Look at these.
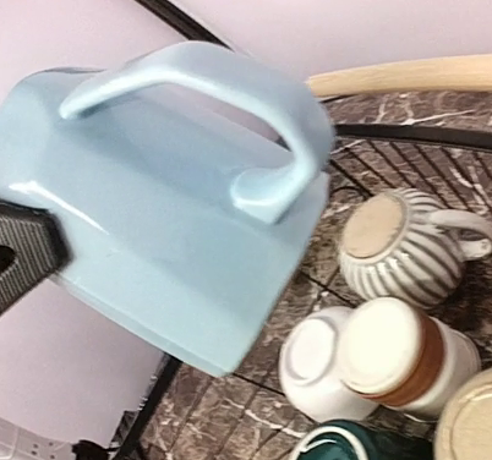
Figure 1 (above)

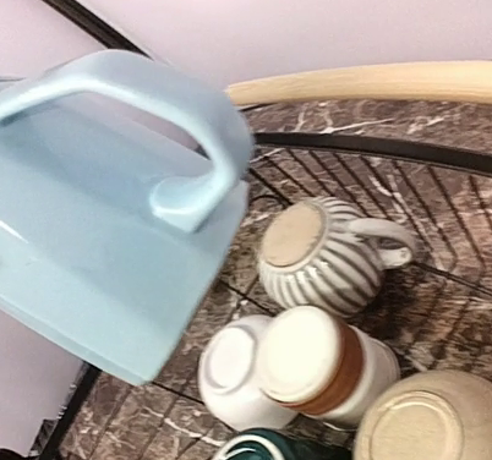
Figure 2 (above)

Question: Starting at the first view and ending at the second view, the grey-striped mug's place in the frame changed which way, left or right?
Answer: left

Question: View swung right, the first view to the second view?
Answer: yes

